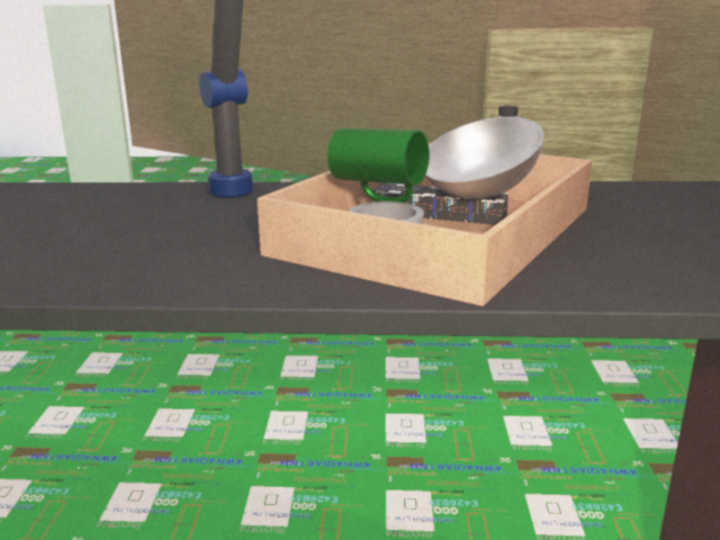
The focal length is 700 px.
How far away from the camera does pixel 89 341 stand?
2.66 m

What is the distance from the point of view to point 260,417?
218.5 centimetres

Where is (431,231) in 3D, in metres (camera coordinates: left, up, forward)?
(-0.076, 0.041, 0.752)

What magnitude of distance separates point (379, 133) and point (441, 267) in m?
0.22

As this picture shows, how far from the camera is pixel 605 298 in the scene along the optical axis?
0.77 metres

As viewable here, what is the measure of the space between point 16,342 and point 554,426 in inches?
77.90

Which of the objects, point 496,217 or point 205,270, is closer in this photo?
point 205,270

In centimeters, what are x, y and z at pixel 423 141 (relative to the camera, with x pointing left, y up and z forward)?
(-8.1, 16.4, 90.1)

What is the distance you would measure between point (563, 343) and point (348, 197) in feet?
5.97

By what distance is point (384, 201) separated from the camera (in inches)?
36.70

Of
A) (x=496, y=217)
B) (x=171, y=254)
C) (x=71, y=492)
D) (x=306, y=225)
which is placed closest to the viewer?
(x=306, y=225)

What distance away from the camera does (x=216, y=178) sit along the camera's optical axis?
113.0 cm

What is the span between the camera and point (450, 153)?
104.8cm

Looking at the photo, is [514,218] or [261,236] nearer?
[514,218]

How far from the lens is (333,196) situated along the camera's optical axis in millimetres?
999

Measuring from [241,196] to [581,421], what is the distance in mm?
1463

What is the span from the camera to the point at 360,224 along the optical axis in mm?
798
